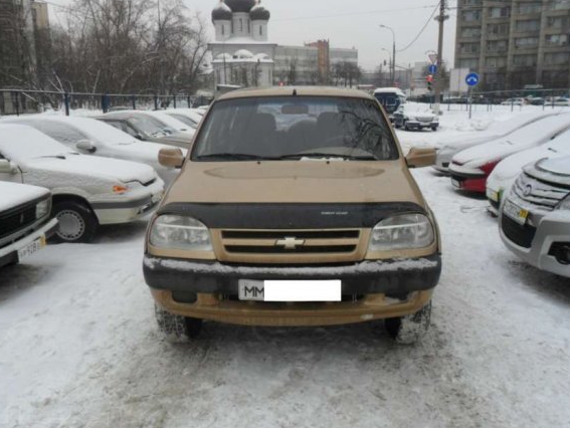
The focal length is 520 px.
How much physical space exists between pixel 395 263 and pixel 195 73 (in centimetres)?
4718

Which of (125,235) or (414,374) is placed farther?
(125,235)

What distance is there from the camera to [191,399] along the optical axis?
3.03 meters

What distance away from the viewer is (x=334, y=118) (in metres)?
4.41

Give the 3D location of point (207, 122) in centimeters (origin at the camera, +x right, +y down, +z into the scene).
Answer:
(-67, -80, 452)

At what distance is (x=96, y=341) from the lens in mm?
3812

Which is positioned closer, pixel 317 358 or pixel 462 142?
pixel 317 358

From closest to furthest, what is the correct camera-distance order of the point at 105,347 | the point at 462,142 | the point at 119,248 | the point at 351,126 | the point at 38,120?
the point at 105,347 → the point at 351,126 → the point at 119,248 → the point at 38,120 → the point at 462,142

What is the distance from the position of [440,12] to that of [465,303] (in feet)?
85.5

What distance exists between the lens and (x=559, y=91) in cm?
4462

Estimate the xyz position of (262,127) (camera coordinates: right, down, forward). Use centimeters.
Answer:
(-18, -72, 434)

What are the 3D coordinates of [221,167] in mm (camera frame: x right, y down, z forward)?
(-474, -351, 3915)

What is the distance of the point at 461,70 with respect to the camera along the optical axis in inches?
1200

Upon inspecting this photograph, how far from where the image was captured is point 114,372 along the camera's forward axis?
11.0ft

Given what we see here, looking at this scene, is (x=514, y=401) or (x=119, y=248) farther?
(x=119, y=248)

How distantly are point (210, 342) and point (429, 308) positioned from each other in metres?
1.56

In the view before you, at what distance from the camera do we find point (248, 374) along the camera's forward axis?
130 inches

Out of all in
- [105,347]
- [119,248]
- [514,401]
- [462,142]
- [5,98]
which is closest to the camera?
[514,401]

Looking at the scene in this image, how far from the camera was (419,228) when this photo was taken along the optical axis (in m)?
3.20

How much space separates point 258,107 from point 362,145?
978 mm

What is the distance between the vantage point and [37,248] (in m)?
5.13

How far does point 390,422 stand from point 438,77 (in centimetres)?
2812

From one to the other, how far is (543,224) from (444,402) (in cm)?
212
